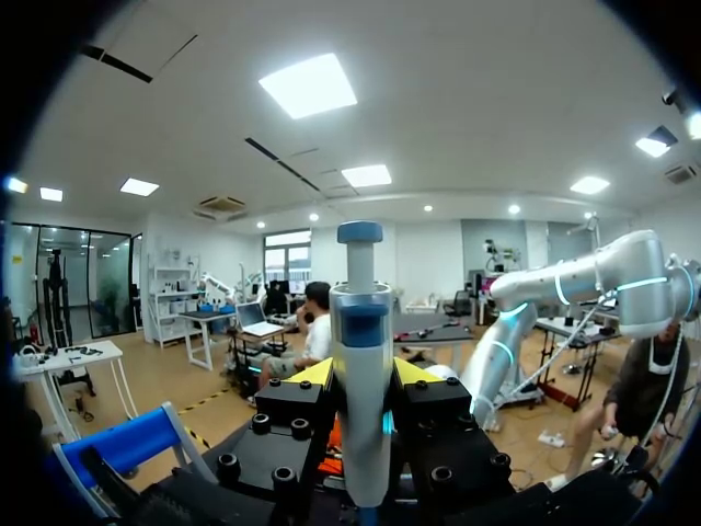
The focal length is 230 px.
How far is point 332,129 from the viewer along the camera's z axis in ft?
6.37

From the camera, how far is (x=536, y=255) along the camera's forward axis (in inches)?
178.94

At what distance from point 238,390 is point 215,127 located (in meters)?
2.71

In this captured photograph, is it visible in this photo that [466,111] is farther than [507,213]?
No

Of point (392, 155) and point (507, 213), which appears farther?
point (507, 213)

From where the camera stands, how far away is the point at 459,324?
209.6 cm

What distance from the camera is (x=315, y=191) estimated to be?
3532 millimetres

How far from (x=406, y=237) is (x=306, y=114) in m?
3.92

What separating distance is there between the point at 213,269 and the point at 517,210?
22.478 feet

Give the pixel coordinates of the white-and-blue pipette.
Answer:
(362, 318)

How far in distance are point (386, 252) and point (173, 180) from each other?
4.41m

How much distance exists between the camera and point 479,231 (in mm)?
4909

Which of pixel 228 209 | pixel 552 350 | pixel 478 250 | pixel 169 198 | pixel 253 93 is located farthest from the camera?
pixel 478 250

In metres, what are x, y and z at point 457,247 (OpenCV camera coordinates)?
(2.171, -0.626, 5.002)

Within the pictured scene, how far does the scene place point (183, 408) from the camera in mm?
1466

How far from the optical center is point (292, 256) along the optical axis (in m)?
5.59

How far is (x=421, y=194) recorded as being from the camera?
3.61 meters

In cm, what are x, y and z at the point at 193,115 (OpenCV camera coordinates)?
(-146.9, -138.2, 125.0)
